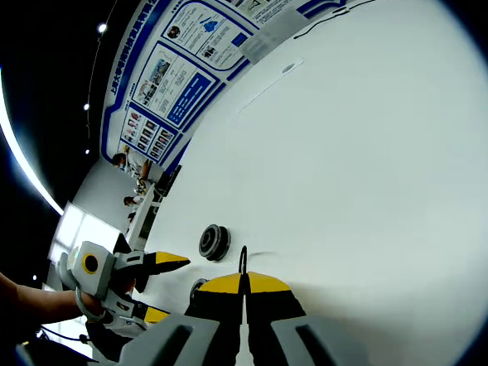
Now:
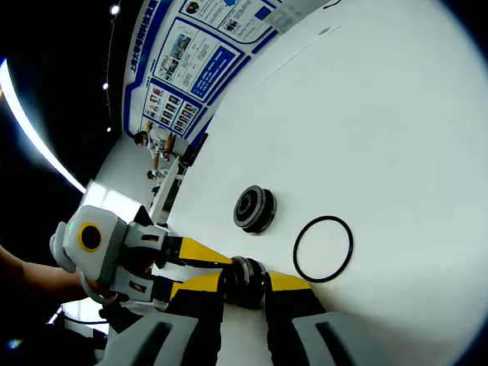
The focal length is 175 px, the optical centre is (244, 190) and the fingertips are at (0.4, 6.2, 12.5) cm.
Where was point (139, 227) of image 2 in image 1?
[123, 255]
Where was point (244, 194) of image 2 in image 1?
[206, 231]
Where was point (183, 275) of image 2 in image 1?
[157, 301]
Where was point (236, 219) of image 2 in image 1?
[200, 250]
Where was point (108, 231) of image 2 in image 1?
[102, 260]
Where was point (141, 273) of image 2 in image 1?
[125, 296]
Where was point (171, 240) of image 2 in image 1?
[149, 256]
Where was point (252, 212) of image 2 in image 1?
[211, 245]
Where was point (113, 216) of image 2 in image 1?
[105, 250]
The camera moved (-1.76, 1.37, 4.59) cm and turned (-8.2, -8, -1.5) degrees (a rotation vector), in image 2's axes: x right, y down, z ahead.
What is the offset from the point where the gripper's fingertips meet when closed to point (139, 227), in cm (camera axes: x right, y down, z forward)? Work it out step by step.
In image 1: (123, 255)
Lens distortion: too large to triangulate
Depth ≈ 16.3 cm
Right of the camera ≈ -11.4 cm
Down from the camera ≈ 4.0 cm
Offset = (right, down, depth) − fingertips = (-11.4, 4.0, 16.3) − (0.4, 6.2, 12.5) = (-11.8, -2.2, 3.8) cm
If I closed now, would that point be between the fingertips? no
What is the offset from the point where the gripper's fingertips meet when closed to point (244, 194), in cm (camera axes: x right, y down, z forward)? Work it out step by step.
In image 1: (206, 231)
Lens distortion: too large to triangulate
Depth ≈ 17.1 cm
Right of the camera = (x − centre x) × depth / focal length = (244 − 244) × 17.1 / 175 = 0.0 cm
Down from the camera = (y − centre y) × depth / focal length = (194 − 190) × 17.1 / 175 = 0.4 cm
Offset = (right, down, depth) − fingertips = (0.0, 0.4, 17.1) − (0.4, 6.2, 12.5) = (-0.4, -5.8, 4.6) cm
If I closed now, would that point be between the fingertips? no
